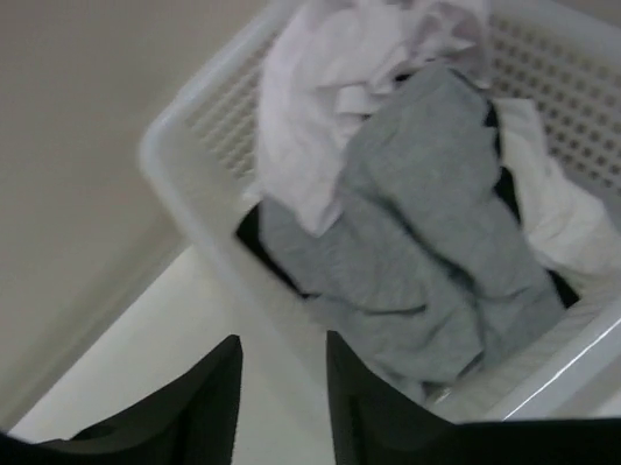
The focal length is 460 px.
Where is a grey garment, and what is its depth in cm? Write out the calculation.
Location: (427, 274)
Opposite edges: (351, 141), (512, 352)
Size in the image = sqrt((512 - 351)**2 + (352 - 141)**2) = 265 px
Physical size ~ 17.0 cm
Depth = focal length * physical size / size in the image = 460 * 17.0 / 265 = 29.5 cm
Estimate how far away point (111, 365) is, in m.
0.457
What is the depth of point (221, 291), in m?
0.431
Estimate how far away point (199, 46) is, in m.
0.361
